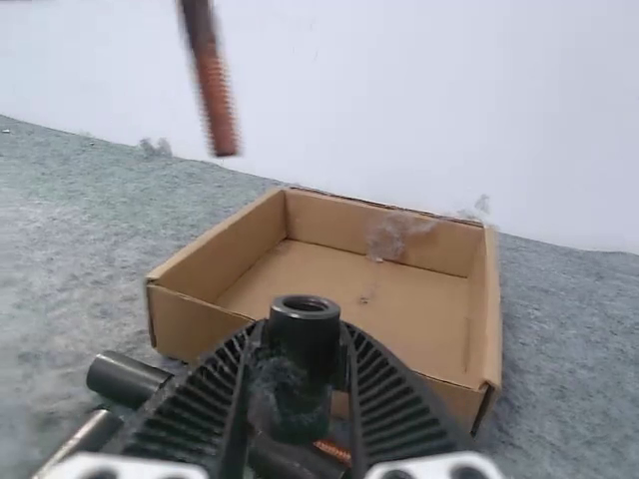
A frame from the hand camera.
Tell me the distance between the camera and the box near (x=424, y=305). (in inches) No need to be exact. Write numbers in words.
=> twelve inches
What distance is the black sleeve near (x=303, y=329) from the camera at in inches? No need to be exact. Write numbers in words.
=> four inches
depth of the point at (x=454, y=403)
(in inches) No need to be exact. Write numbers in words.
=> seven inches
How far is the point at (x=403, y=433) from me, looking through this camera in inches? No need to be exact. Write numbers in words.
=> three inches
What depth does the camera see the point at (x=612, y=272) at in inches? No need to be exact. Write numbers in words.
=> fourteen inches
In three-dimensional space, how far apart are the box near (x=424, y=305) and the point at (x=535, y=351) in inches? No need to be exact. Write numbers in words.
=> three inches
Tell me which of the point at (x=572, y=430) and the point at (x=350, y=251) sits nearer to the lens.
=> the point at (x=572, y=430)
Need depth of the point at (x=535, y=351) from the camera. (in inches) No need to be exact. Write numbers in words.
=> ten inches
